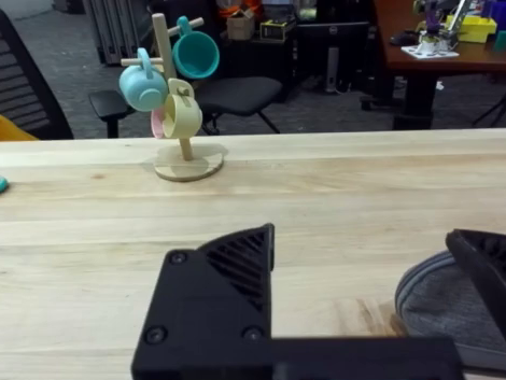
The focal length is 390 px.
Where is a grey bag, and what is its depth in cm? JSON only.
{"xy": [438, 303], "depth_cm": 30.1}
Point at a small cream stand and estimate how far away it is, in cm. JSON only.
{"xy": [183, 166], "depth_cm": 54.3}
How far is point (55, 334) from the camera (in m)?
0.34
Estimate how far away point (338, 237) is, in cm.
42.6
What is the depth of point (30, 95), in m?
1.23
